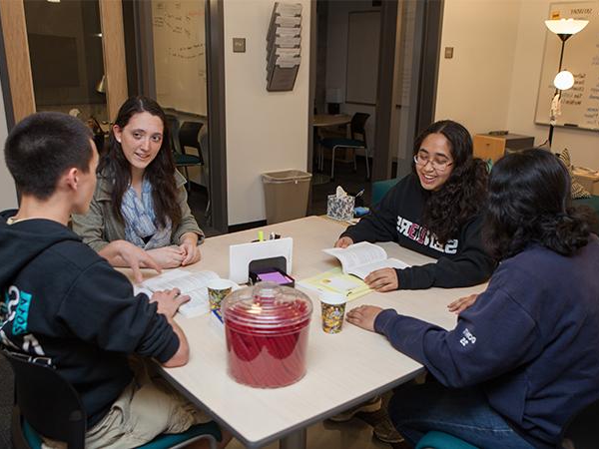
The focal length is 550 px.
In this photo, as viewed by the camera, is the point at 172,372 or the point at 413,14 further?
the point at 413,14

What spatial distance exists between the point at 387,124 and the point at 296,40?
1575 mm

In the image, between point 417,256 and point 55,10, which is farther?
point 55,10

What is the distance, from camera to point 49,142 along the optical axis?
1222 mm

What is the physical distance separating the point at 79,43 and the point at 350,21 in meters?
4.59

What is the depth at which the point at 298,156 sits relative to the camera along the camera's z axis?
471 centimetres

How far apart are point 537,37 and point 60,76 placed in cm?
466

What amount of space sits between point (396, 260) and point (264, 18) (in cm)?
283

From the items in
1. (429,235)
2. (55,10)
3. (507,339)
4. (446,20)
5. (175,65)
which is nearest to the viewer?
(507,339)

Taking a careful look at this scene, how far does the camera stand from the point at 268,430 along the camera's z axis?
1075mm

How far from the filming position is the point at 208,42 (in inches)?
161

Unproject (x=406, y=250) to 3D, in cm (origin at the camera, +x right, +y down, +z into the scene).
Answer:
(42, 10, 216)

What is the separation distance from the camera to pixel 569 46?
5448 mm

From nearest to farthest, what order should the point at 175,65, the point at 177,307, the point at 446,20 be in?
the point at 177,307, the point at 175,65, the point at 446,20

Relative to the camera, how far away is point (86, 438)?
1.28 m

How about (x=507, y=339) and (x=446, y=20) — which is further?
(x=446, y=20)

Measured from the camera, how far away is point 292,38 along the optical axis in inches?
167

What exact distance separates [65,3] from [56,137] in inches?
111

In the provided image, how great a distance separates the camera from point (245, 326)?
118cm

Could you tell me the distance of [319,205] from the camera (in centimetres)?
542

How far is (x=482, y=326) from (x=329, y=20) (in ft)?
23.6

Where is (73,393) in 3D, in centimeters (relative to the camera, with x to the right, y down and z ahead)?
(-47, 36, 115)

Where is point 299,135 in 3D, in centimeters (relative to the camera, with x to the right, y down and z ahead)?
(0, -76, 465)
